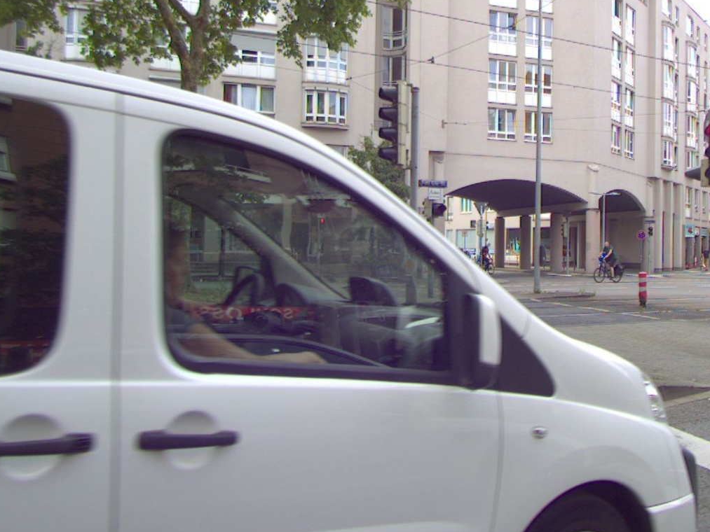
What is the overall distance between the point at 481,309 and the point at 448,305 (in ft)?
0.31

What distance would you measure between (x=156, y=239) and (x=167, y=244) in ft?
0.09

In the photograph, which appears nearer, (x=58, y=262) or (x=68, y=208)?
(x=58, y=262)

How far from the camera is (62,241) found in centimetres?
151

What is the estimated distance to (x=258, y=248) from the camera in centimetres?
348

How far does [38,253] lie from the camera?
1.48m

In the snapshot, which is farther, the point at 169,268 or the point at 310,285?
the point at 310,285

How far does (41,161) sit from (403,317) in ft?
4.56

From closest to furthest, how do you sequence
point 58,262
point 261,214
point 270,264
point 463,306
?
point 58,262 < point 463,306 < point 261,214 < point 270,264

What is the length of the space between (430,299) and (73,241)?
3.14ft

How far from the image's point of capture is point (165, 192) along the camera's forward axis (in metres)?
1.67

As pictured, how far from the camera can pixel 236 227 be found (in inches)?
133

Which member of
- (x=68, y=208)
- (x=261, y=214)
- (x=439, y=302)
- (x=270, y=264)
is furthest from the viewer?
(x=270, y=264)

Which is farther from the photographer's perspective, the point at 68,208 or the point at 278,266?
the point at 278,266

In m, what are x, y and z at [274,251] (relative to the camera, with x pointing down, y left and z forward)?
(-0.07, 0.40, 3.48)

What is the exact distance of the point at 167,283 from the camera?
1.65 meters

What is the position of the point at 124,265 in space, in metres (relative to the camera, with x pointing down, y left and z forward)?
(0.00, 0.53, 1.64)

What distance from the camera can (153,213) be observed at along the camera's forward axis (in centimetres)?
167

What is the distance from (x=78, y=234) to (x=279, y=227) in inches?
78.1

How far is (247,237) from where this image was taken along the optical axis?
11.1ft

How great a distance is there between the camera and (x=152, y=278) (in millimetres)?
1620

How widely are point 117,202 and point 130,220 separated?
0.24 feet

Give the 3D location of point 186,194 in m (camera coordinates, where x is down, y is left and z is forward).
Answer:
(-0.17, 0.40, 1.70)
